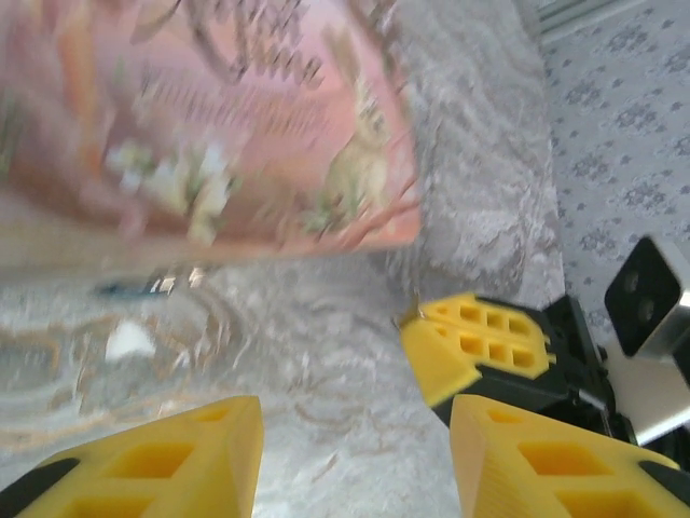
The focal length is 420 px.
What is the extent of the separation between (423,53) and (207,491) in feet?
1.34

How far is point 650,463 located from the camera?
62 millimetres

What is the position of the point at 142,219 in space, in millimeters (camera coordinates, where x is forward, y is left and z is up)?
(120, 59, 11)

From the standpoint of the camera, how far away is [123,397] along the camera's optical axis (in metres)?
0.19

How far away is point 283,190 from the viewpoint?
0.16 metres

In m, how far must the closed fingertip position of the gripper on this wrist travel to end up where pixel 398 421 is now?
0.25

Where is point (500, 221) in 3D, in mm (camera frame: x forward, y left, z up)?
(475, -169, 43)

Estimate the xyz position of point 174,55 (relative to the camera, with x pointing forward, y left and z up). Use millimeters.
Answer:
(131, 55, 64)

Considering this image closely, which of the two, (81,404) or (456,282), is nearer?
(81,404)

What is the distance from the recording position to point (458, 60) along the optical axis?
0.44 meters

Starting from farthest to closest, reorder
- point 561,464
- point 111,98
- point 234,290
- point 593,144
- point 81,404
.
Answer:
point 593,144, point 234,290, point 81,404, point 111,98, point 561,464

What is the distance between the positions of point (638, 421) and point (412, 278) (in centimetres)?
19.1

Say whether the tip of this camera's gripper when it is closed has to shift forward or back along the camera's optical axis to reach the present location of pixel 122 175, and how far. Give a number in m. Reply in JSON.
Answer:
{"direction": "forward", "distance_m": 0.024}

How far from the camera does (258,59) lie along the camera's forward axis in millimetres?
153

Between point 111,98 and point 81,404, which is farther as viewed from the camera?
point 81,404

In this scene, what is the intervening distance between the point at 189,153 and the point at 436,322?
12.5cm

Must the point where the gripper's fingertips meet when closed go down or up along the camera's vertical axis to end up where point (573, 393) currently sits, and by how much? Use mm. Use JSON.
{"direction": "down", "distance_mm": 22}

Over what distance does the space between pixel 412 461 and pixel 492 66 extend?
1.433ft

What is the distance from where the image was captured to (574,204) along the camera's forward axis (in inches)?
26.06

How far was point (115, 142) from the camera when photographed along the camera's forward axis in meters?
0.12

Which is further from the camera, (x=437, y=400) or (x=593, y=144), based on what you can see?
(x=593, y=144)

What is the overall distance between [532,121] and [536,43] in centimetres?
13.5

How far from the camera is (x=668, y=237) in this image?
0.58 m

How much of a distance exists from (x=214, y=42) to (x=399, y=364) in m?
0.26

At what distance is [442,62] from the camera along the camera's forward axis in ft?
1.36

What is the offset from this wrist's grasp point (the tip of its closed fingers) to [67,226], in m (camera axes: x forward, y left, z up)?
(0.014, 0.073, 0.044)

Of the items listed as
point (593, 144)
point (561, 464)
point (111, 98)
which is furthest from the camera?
point (593, 144)
